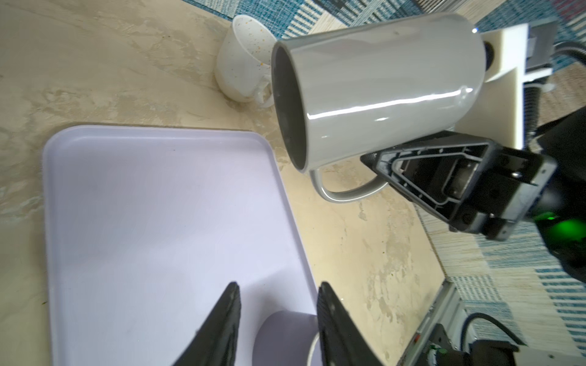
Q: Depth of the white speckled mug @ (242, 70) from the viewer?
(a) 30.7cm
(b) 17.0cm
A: a
